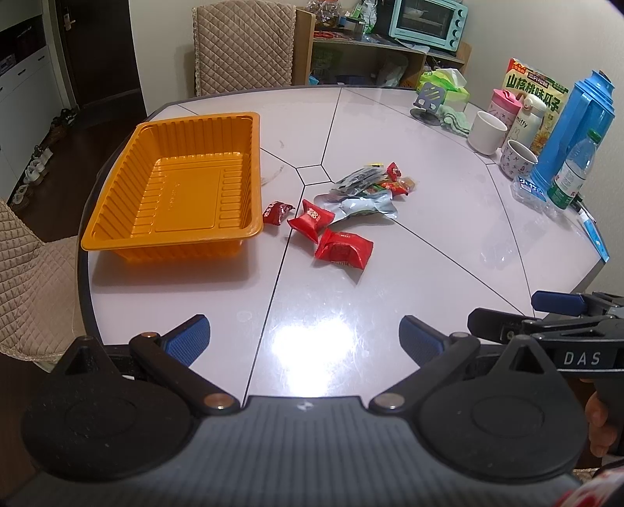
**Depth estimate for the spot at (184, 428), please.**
4.8 cm

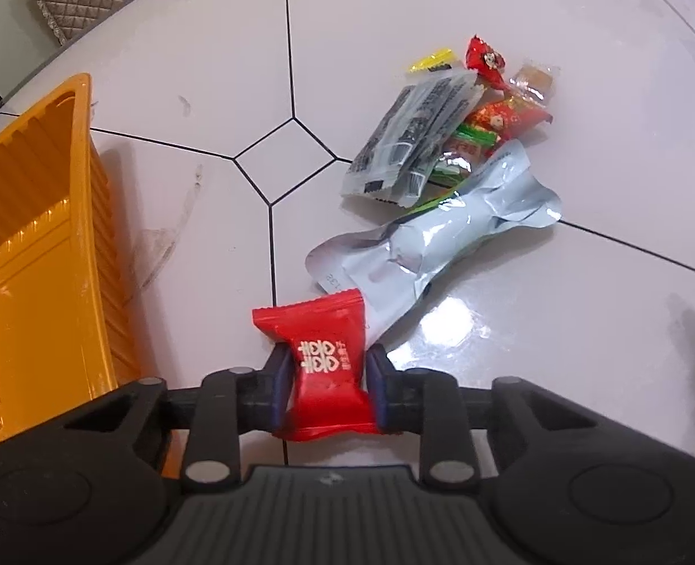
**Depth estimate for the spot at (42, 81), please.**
33.2 cm

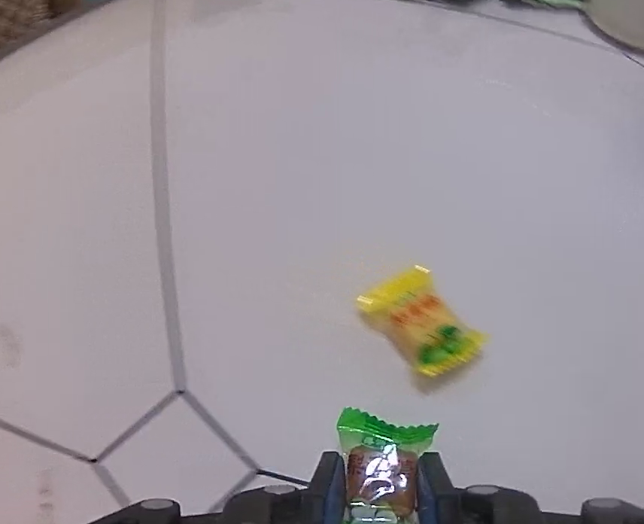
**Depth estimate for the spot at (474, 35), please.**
37.4 cm

